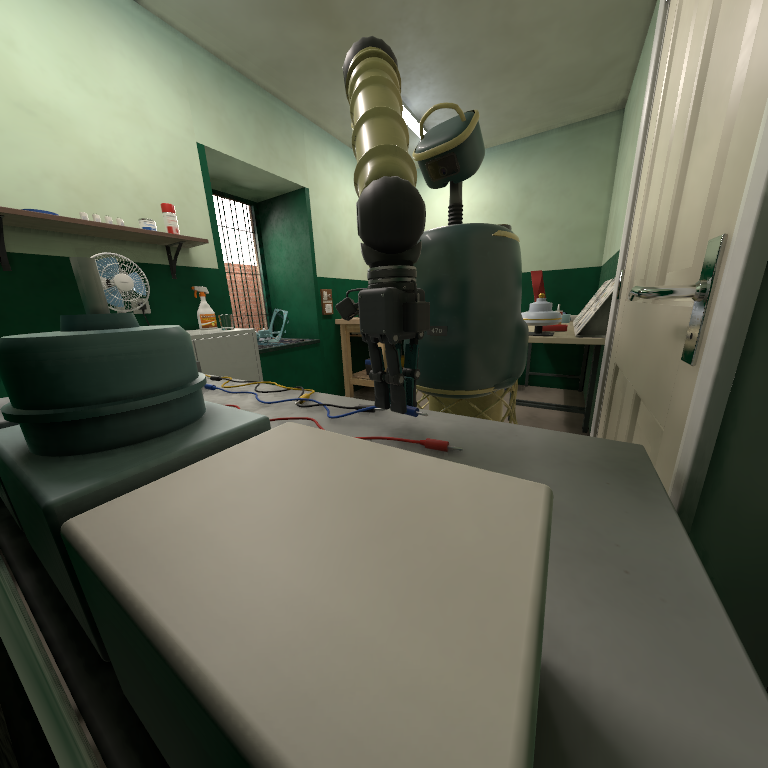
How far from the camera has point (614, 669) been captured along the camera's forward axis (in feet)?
0.48

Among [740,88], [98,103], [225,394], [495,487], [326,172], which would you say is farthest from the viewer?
[326,172]

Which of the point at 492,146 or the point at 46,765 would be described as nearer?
the point at 46,765

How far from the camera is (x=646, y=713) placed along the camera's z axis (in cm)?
13.0

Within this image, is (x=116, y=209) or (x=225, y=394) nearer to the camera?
(x=225, y=394)

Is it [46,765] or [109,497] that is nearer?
[109,497]

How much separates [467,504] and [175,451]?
0.547 feet

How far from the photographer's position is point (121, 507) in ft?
0.41

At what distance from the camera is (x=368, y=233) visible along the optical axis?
343 mm

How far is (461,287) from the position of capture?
783 mm

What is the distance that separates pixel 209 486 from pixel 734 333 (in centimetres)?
43.6

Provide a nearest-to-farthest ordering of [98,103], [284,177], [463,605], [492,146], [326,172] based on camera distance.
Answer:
[463,605]
[98,103]
[284,177]
[326,172]
[492,146]

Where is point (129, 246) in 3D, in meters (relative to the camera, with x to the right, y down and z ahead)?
(-1.411, -0.762, 1.623)

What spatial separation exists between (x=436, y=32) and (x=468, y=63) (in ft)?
1.21

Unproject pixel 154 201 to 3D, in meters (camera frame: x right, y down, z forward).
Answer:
(-1.331, -1.058, 1.698)

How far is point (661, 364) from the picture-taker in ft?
1.60

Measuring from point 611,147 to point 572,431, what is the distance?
263.3 centimetres

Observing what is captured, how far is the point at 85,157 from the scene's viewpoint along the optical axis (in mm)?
1445

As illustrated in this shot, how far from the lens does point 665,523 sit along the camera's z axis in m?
0.24

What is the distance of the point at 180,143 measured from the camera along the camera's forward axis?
69.93 inches

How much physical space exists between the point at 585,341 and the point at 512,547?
1488mm

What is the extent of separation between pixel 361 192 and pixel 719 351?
1.343ft

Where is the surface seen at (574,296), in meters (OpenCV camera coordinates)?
(2.010, -0.923, 3.089)
